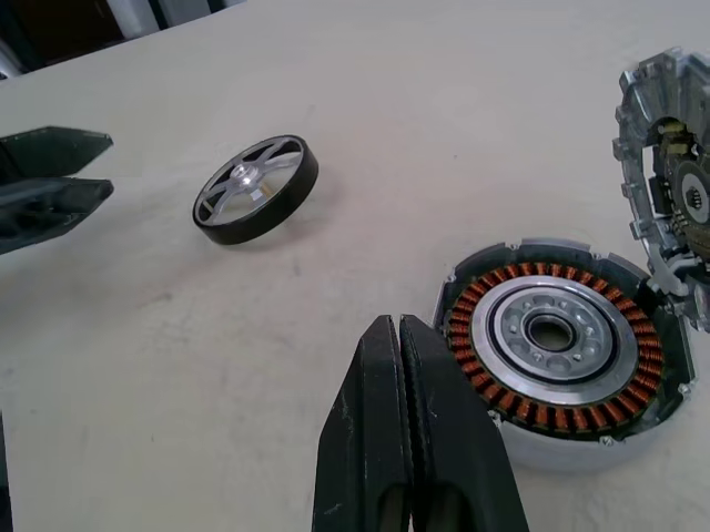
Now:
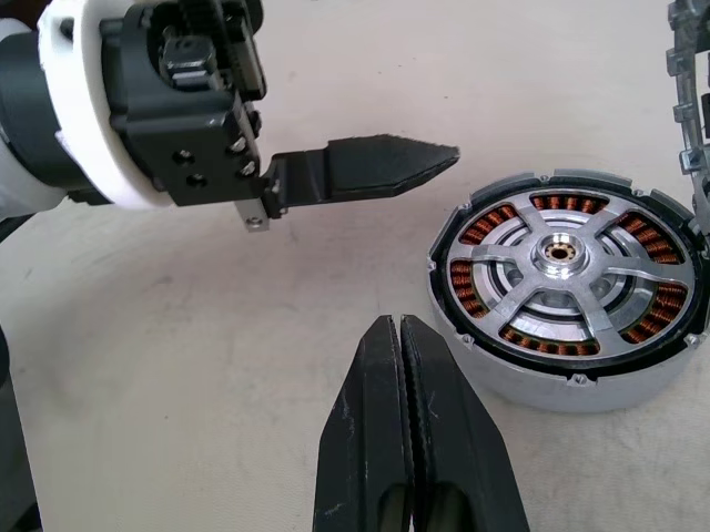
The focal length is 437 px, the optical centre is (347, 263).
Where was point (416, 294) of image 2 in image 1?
hidden
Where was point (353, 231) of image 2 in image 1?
[355, 273]
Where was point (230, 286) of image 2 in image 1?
[229, 313]
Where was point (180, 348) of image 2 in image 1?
[173, 370]
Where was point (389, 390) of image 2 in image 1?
on the gripper
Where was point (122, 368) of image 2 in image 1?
[113, 383]
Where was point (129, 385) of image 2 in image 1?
[118, 401]
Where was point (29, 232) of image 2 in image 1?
hidden
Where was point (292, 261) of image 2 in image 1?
[293, 295]
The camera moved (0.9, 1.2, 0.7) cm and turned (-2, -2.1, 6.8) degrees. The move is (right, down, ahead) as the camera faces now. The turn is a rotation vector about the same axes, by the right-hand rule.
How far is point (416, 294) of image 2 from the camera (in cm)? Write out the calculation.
Same point in image 1: hidden, so can't triangulate
Depth by eye ≈ 17.7 cm
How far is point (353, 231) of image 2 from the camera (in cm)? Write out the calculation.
Same point in image 1: (355, 273)
Lens distortion: small
Without the rotation = (355, 273) rotated by (2, 2.1, -6.8) degrees = (371, 256)
Parallax in y = 256 - 231 = 25 px
Pixels from centre = 256 - 263 = -7 px
Depth = (focal length × move down - pixels from centre × move ahead) / parallax = (437 × 1.2 - (-7) × 0.7) / 25 = (524.4 - (-4.9)) / 25 = 529.3 / 25 = 21.2 cm
